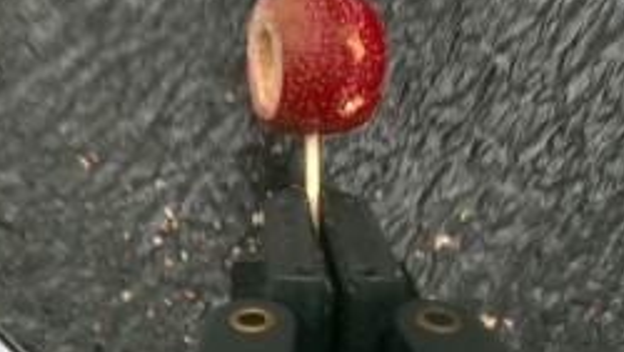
<question>Distance of the spot at pixel column 93, row 6 from the lens?
A) 3.3 inches B) 5.8 inches C) 10.2 inches</question>
<answer>B)</answer>
<question>Need depth of the spot at pixel column 600, row 16 from the camera.
A) 6.4 inches B) 3.2 inches C) 12.4 inches</question>
<answer>A)</answer>
<question>What's the 3D distance the spot at pixel column 550, row 73 to the spot at pixel column 547, row 203?
A) 0.9 inches B) 1.5 inches C) 2.8 inches</question>
<answer>B)</answer>
<question>Please tell me whether the spot at pixel column 285, row 46 or the spot at pixel column 502, row 123 is farther from the camera.
A) the spot at pixel column 502, row 123 B) the spot at pixel column 285, row 46</question>
<answer>A)</answer>
<question>quick check: the spot at pixel column 203, row 343 or the spot at pixel column 547, row 203 closer to cam?
A) the spot at pixel column 547, row 203 B) the spot at pixel column 203, row 343</question>
<answer>B)</answer>
